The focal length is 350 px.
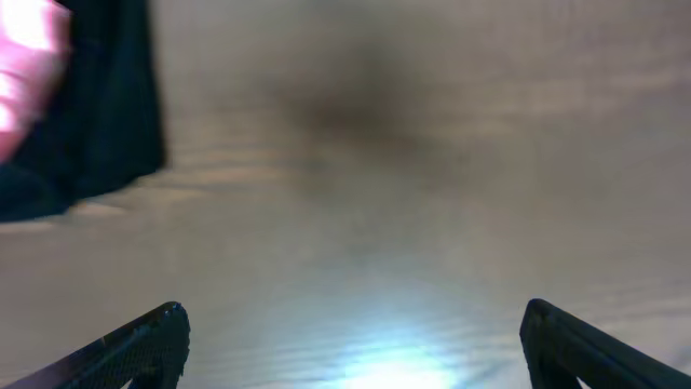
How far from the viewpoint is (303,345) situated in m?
0.276

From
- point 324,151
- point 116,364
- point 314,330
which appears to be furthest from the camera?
point 324,151

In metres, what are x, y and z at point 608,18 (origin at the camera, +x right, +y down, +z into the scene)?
(0.229, -0.155, 0.305)

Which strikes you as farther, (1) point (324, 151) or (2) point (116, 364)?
(1) point (324, 151)

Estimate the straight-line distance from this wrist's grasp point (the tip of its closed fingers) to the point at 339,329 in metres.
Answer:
0.195

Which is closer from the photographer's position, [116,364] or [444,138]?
[116,364]

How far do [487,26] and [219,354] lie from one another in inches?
14.14

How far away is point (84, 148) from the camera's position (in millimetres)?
283

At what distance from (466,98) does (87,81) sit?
1.053 feet

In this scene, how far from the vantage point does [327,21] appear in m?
0.317

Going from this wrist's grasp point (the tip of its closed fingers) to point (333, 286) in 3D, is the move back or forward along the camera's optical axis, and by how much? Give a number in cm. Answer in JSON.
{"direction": "forward", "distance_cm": 18.7}

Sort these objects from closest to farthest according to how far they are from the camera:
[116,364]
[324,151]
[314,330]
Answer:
[116,364]
[314,330]
[324,151]

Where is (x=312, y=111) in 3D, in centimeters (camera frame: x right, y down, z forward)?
(-3.1, -7.2, 30.5)

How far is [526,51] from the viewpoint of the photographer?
30.4cm

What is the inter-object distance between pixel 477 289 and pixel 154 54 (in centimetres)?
34.9

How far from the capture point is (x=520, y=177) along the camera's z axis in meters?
0.288

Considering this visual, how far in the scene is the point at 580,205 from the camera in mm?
283

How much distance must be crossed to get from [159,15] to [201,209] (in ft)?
0.625

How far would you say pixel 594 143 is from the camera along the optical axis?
290 millimetres

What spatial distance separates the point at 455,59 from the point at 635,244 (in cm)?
21.0

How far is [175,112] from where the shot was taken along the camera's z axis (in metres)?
0.310

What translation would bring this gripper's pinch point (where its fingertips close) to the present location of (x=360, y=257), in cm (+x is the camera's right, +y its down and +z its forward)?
(1.0, 1.7, 18.9)

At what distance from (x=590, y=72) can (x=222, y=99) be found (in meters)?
0.320

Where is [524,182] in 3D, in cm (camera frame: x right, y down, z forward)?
(14.4, -1.1, 28.8)

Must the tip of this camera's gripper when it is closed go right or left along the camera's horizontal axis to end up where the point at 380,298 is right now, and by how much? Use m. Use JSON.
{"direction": "right", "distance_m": 0.026}

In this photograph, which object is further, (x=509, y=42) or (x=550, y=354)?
(x=509, y=42)

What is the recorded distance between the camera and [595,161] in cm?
28.7
